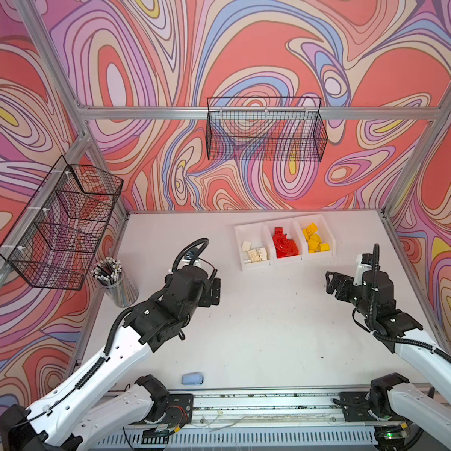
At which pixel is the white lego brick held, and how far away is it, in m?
(253, 255), 1.068 m
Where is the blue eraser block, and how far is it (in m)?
(187, 378), 0.783 m
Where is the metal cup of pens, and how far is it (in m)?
(108, 272), 0.854 m
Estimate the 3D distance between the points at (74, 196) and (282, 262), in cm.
70.2
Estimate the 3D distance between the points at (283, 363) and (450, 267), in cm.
62.2
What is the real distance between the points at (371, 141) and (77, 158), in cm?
103.3
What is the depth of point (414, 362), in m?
0.541
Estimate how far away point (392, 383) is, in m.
0.655
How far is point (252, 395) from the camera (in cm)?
78.1
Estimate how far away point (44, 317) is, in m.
0.777
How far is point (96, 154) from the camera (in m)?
1.031
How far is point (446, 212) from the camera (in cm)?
91.6
